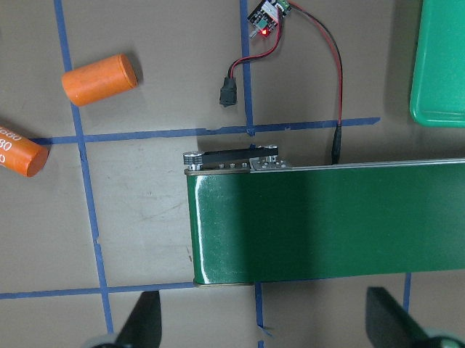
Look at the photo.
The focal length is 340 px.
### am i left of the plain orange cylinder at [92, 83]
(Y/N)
N.

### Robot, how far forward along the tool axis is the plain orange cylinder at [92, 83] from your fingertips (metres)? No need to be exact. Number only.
0.27

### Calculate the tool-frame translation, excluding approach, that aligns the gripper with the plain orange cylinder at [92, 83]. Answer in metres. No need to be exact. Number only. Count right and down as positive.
-0.19, -0.14

